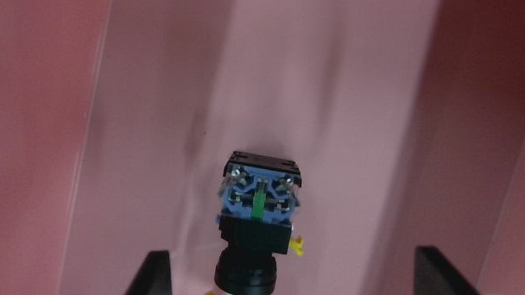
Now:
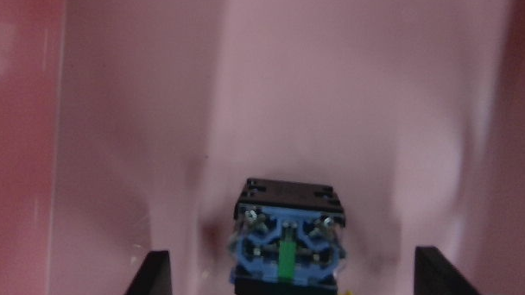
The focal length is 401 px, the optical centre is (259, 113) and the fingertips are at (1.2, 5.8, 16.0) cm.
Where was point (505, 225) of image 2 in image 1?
[416, 198]
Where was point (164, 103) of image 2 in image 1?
[177, 89]
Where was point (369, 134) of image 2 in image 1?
[324, 125]
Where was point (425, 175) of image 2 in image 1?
[362, 158]
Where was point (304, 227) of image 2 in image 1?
[272, 183]
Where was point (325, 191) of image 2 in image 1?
[290, 163]
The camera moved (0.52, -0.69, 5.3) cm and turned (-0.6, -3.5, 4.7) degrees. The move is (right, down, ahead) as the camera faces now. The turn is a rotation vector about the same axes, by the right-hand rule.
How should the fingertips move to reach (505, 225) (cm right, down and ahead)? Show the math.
In image 1: (416, 198)
Lens distortion: small
Corrected for the turn = (416, 198) rotated by (0.6, 3.5, -4.7) degrees = (451, 181)
Disparity in x = 451 − 505 = -54 px
Pixels from centre = 451 − 259 = 192 px
Depth = (focal length × move right − pixels from centre × move ahead) / disparity = (401 × 0.52 − 192 × 5.3) / (-54) = (208.52 − 1017.6) / (-54) = -809.08 / (-54) = 15.0 cm
Right of the camera = (x − centre x) × depth / focal length = (505 − 259) × 15.0 / 401 = 9.2 cm
Down from the camera = (y − centre y) × depth / focal length = (225 − 113) × 15.0 / 401 = 4.2 cm
Offset = (right, down, depth) − fingertips = (9.2, 4.2, 15.0) − (1.2, 5.8, 16.0) = (8.0, -1.6, -1.0) cm
Between the fingers? no
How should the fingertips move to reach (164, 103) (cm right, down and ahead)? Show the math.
In image 1: (177, 89)
Lens distortion: small
Corrected for the turn = (177, 89) rotated by (0.6, 3.5, -4.7) degrees = (200, 91)
Disparity in x = 200 − 164 = 36 px
Pixels from centre = 200 − 259 = -59 px
Depth = (focal length × move right − pixels from centre × move ahead) / disparity = (401 × 0.52 − (-59) × 5.3) / 36 = (208.52 − (-312.7)) / 36 = 521.22 / 36 = 14.5 cm
Right of the camera = (x − centre x) × depth / focal length = (164 − 259) × 14.5 / 401 = -3.4 cm
Down from the camera = (y − centre y) × depth / focal length = (103 − 113) × 14.5 / 401 = -0.4 cm
Offset = (right, down, depth) − fingertips = (-3.4, -0.4, 14.5) − (1.2, 5.8, 16.0) = (-4.6, -6.2, -1.5) cm
Between the fingers? no
